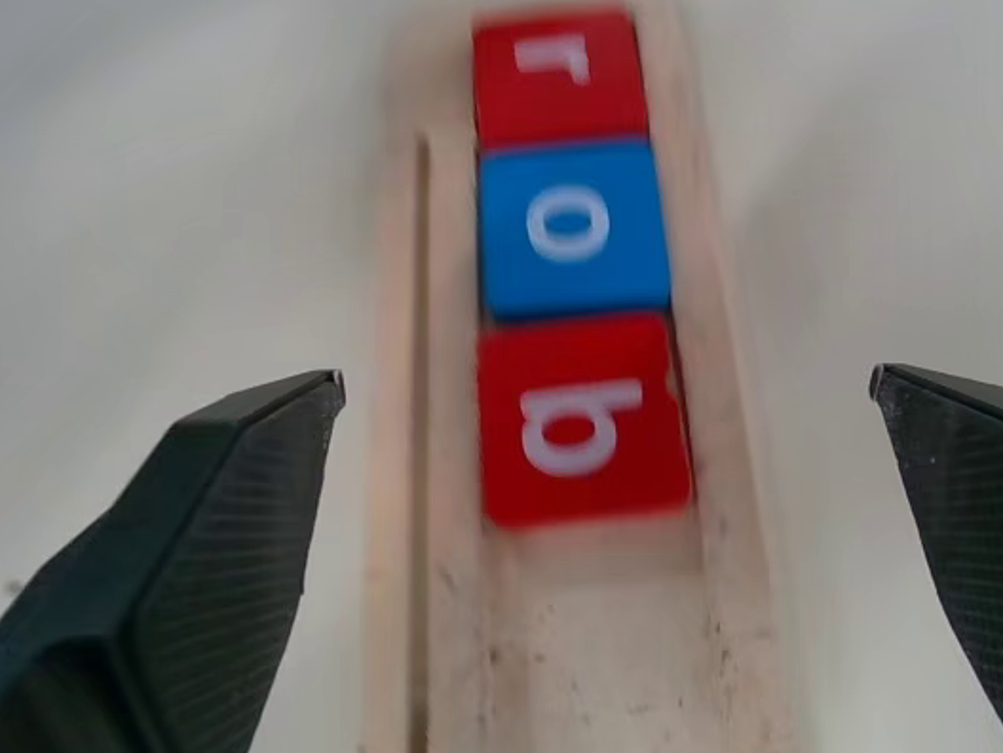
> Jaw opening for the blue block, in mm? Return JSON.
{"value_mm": 31}
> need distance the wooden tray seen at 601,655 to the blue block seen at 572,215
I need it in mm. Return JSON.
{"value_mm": 71}
